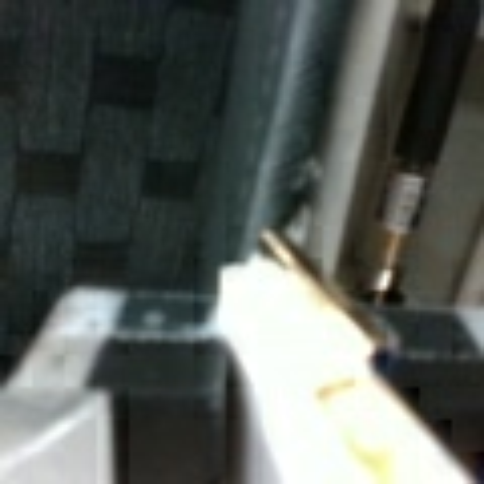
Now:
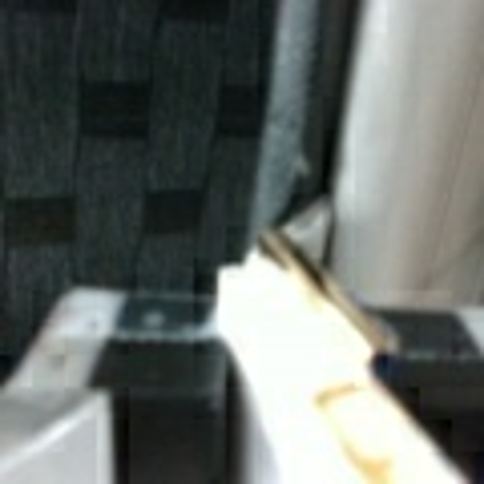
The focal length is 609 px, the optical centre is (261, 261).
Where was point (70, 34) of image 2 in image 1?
out of view
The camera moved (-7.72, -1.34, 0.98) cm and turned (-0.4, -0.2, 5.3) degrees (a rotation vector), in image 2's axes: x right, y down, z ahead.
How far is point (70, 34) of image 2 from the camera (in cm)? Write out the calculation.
Match in image 1: out of view, so can't triangulate
Depth ~ 28.3 cm
